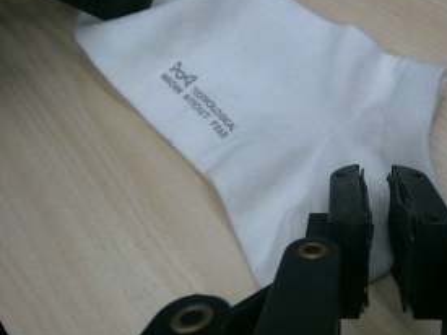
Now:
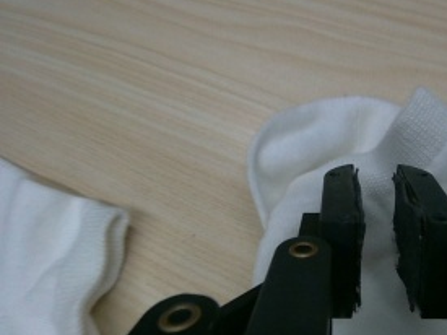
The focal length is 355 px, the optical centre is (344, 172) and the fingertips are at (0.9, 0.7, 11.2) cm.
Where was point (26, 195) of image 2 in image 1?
[349, 40]
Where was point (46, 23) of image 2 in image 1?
out of view
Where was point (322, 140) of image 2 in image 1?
out of view
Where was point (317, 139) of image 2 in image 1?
out of view
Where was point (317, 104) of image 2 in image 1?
out of view
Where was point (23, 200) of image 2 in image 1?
[347, 43]
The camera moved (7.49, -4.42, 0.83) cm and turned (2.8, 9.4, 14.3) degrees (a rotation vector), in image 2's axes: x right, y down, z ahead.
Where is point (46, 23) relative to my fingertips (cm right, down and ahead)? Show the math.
In image 1: out of view, so can't triangulate
Estimated depth ≈ 18.3 cm
Right of the camera = (x − centre x) × depth / focal length = (46 − 344) × 18.3 / 355 = -15.4 cm
Down from the camera = (y − centre y) × depth / focal length = (23 − 172) × 18.3 / 355 = -7.7 cm
Offset = (right, down, depth) − fingertips = (-15.4, -7.7, 18.3) − (0.9, 0.7, 11.2) = (-16.3, -8.4, 7.1) cm
Would the fingertips close on that exact spot? no
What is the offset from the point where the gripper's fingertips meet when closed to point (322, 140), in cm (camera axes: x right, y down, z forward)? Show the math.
In image 1: out of view, so can't triangulate
Estimated depth ≈ 11.2 cm
Right of the camera = (x − centre x) × depth / focal length = (322 − 344) × 11.2 / 355 = -0.7 cm
Down from the camera = (y − centre y) × depth / focal length = (140 − 172) × 11.2 / 355 = -1.0 cm
Offset = (right, down, depth) − fingertips = (-0.7, -1.0, 11.2) − (0.9, 0.7, 11.2) = (-1.6, -1.7, 0.0) cm
Would the fingertips close on that exact spot? maybe
